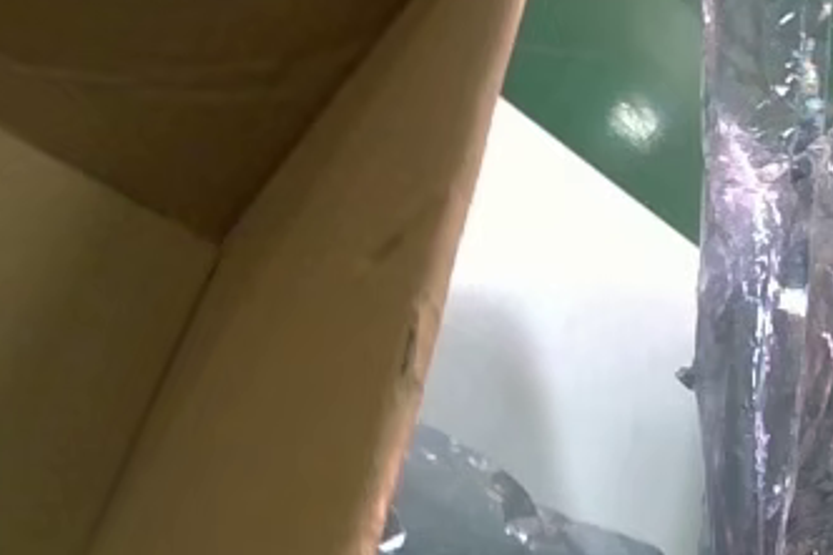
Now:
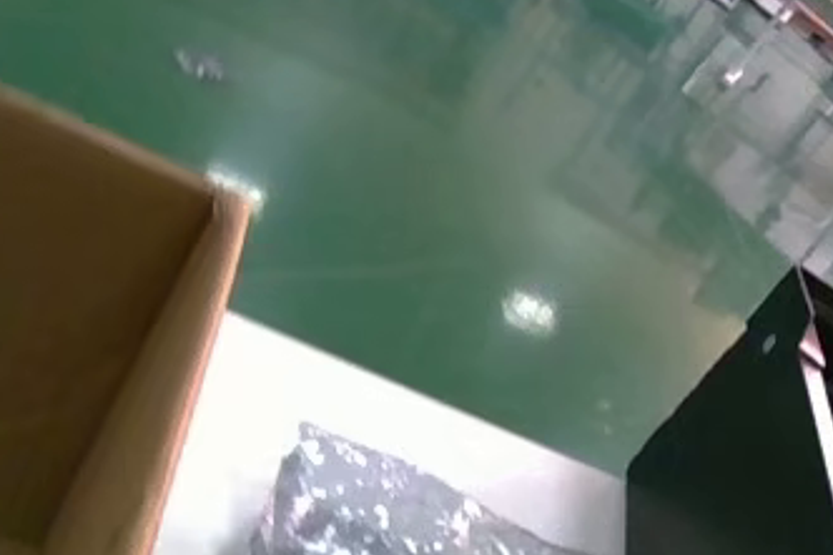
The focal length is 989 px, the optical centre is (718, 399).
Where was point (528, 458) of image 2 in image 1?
[693, 265]
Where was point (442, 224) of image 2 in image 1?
[581, 9]
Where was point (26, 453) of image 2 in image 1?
[226, 134]
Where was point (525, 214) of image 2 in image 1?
[665, 17]
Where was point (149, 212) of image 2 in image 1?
out of view
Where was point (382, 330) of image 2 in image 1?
hidden
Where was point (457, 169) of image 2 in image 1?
out of view
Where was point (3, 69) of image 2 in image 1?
out of view
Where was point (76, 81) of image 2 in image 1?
out of view
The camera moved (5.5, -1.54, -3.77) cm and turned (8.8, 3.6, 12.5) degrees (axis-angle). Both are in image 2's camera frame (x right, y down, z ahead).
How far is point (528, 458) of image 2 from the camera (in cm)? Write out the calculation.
Match in image 1: (693, 265)
Lens distortion: small
Corrected for the turn = (693, 265) rotated by (-8.8, -3.6, -12.5) degrees = (620, 432)
Shift in x = 620 - 528 = 92 px
Pixels from centre = 620 - 718 = -98 px
Depth = (focal length * move right - pixels from centre * move ahead) / shift = (989 * 5.5 - (-98) * (-3.77)) / 92 = (5439.5 - 369.46) / 92 = 5070.04 / 92 = 55.1 cm
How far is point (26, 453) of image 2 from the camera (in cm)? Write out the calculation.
Match in image 1: (226, 134)
Lens distortion: too large to triangulate
Depth by eye ~ 30.2 cm
